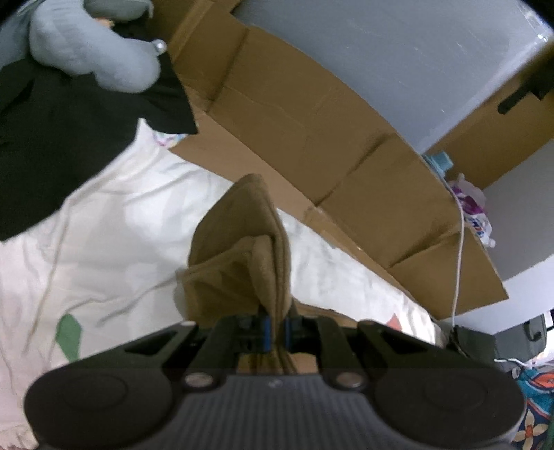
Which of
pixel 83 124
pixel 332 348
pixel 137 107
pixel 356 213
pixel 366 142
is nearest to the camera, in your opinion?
pixel 332 348

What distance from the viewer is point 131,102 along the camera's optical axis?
9.55 inches

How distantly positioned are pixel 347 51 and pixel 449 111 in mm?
205

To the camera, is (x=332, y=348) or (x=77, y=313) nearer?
(x=332, y=348)

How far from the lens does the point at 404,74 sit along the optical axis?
31.5cm

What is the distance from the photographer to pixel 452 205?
379mm

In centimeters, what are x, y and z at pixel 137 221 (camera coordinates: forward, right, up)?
(28.4, -17.4, 2.8)

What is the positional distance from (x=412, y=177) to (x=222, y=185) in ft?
1.077

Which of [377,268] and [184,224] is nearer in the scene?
[184,224]

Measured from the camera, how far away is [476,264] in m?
0.403

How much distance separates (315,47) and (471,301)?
63.6cm

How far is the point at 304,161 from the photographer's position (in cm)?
47.6

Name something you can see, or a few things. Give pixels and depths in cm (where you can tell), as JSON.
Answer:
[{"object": "black garment", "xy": [69, 121]}, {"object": "white bedsheet", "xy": [114, 222], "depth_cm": 26.5}, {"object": "tan garment", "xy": [242, 242]}, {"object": "white cable", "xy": [459, 260]}]

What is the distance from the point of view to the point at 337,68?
1.174 feet

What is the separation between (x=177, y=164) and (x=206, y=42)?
0.269 metres

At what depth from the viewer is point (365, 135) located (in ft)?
1.274

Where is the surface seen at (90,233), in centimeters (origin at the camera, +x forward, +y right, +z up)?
(24.2, -22.0, 1.1)

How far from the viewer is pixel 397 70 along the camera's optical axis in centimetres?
31.4
